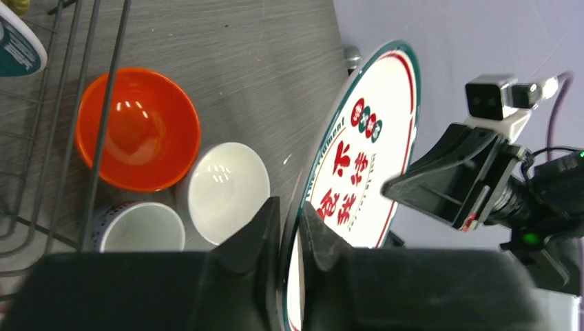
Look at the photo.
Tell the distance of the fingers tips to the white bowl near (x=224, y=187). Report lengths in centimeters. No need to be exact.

That's about 22 centimeters.

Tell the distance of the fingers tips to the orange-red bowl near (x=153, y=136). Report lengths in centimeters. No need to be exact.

That's about 21 centimeters.

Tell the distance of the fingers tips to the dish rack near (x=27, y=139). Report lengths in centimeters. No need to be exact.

That's about 24 centimeters.

